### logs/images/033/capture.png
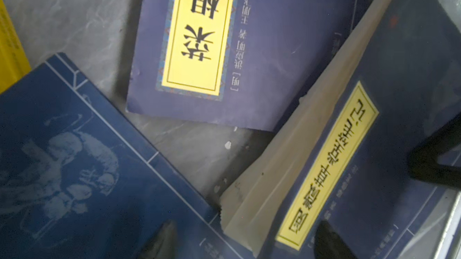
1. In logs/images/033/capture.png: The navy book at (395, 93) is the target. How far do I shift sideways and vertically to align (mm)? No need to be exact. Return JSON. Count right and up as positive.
{"right_mm": 95, "up_mm": 27}
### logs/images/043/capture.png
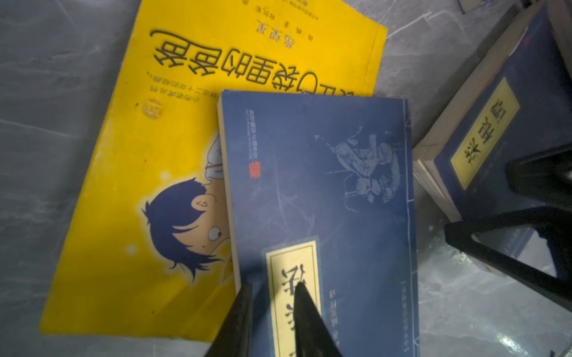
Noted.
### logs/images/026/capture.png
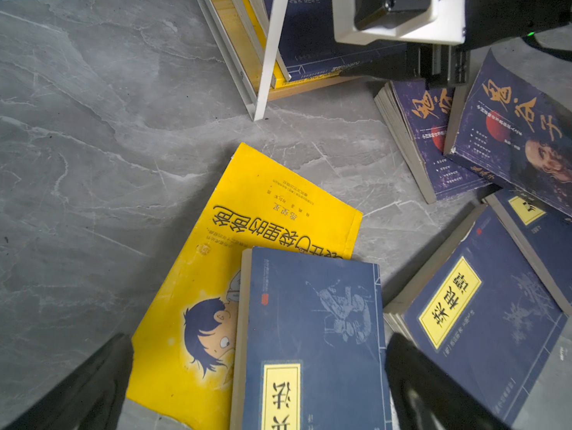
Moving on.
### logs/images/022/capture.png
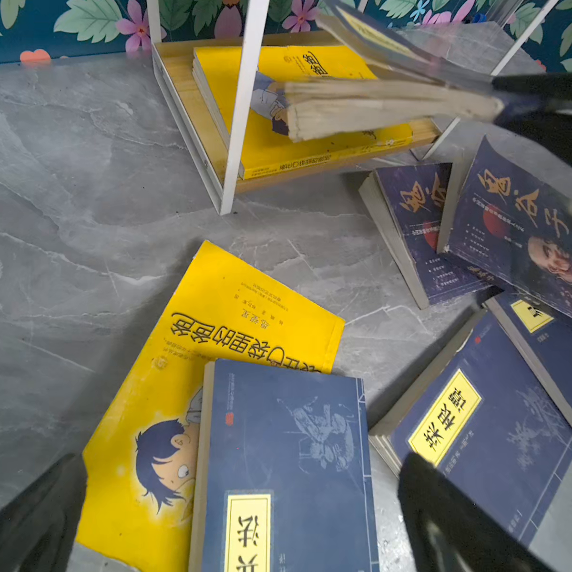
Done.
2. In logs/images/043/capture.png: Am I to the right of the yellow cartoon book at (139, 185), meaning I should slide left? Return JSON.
{"estimate": true}
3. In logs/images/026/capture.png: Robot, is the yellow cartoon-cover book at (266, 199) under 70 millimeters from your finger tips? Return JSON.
{"estimate": false}
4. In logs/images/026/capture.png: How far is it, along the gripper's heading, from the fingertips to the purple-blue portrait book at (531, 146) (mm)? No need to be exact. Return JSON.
{"estimate_mm": 247}
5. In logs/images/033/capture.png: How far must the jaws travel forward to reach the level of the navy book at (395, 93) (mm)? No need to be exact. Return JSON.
{"estimate_mm": 70}
